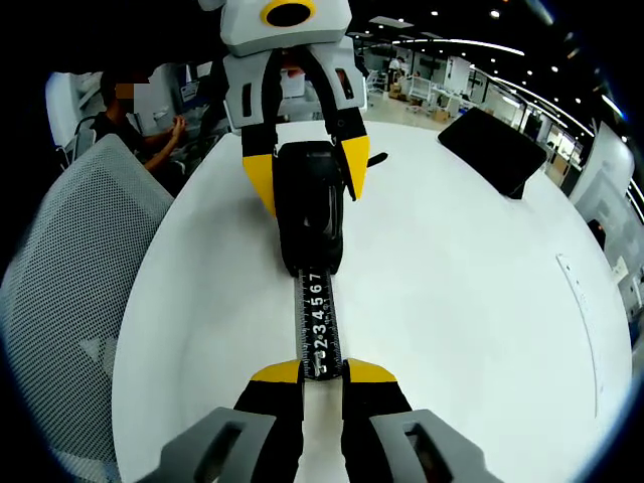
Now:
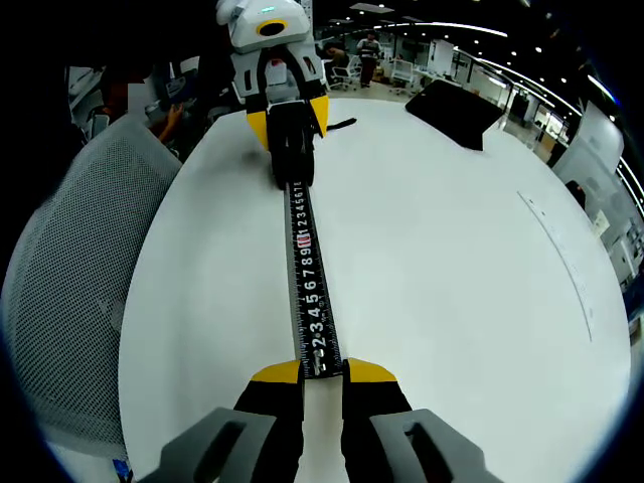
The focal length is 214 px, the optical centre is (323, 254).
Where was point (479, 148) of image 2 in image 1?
[519, 197]
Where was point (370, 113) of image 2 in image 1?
[401, 144]
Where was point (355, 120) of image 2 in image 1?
[386, 155]
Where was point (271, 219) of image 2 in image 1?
[273, 327]
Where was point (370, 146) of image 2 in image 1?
[407, 202]
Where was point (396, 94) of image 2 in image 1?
[414, 112]
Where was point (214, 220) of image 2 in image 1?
[200, 311]
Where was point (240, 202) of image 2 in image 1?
[234, 288]
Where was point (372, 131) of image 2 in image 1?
[407, 175]
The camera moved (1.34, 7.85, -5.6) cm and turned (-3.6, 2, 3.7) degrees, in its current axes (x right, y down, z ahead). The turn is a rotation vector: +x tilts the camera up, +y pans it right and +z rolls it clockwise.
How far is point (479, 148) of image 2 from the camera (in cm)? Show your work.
Match in image 1: (519, 197)
Lens distortion: too large to triangulate
Depth ≈ 30.2 cm
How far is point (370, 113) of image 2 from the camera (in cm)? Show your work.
Match in image 1: (401, 144)
Lens distortion: too large to triangulate
Depth ≈ 37.1 cm
